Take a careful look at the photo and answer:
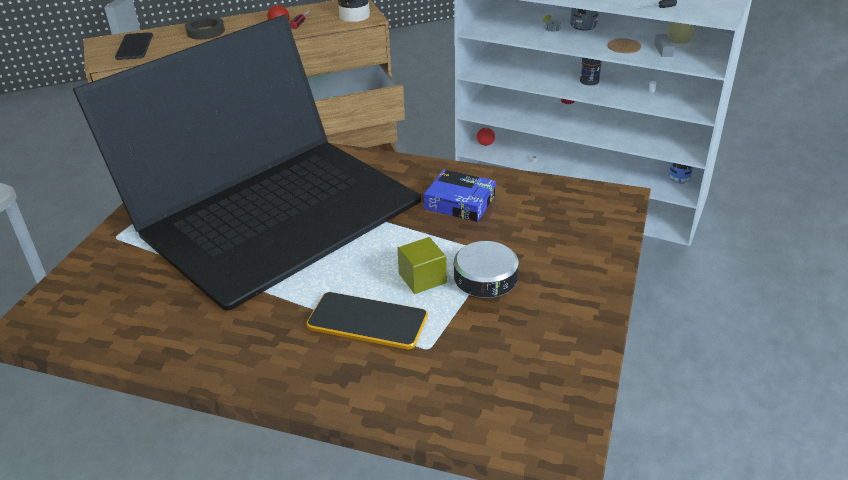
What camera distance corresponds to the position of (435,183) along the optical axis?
47.67 inches

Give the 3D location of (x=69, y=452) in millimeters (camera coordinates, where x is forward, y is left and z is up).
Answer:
(1868, 827, -496)

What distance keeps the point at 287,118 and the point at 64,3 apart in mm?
2420

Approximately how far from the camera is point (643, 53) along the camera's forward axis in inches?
87.23

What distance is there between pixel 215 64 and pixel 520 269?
0.553 m

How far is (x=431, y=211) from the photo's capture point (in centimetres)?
120.4

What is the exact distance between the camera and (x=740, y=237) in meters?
2.443

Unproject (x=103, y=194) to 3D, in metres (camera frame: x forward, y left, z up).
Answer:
(2.730, 1.092, 0.155)

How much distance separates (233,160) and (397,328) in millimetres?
434

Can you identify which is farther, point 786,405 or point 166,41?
point 166,41

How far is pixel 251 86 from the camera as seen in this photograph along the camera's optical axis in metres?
1.251

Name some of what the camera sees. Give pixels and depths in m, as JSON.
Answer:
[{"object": "phone", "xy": [368, 320], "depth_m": 1.006}, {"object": "box", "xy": [459, 195], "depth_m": 1.184}]

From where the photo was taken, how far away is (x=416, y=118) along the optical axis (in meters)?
3.090

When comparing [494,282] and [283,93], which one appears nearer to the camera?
[494,282]

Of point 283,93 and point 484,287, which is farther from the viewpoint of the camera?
point 283,93

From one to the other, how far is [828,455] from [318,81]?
167.3cm

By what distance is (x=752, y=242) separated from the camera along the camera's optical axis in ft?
7.945

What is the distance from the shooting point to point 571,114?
2510 millimetres
